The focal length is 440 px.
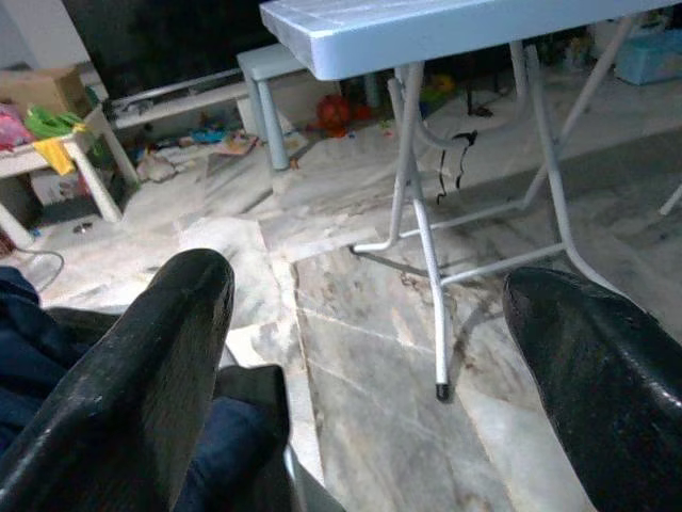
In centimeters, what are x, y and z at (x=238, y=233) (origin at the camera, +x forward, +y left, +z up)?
(151.6, 37.2, 8.0)

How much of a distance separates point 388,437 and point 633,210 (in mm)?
999

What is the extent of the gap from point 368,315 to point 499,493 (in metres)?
0.488

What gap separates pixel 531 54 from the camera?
0.861 meters

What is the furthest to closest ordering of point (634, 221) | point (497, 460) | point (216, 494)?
point (634, 221), point (497, 460), point (216, 494)

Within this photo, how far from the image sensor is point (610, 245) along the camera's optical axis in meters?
1.148

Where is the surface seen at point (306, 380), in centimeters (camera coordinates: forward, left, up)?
(96.6, 8.5, -27.7)

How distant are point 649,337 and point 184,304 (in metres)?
0.074

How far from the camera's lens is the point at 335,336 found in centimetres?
105.4

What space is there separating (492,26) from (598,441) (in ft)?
1.488

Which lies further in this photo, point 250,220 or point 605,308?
point 250,220

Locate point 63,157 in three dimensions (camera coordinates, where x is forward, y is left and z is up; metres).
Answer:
(1.596, 1.043, 0.367)

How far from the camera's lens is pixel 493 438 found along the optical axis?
2.603ft

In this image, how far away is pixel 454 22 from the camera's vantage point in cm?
41.7

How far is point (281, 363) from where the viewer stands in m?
1.014

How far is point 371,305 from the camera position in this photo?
3.669 ft

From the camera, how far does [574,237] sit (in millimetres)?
1201

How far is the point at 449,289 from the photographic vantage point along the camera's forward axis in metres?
1.115

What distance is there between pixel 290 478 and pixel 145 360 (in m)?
0.195

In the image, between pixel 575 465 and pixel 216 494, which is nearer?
pixel 575 465

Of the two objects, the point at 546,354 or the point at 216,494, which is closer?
the point at 546,354

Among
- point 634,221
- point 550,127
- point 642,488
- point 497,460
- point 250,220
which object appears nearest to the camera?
point 642,488

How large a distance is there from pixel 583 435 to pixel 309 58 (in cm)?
45.5
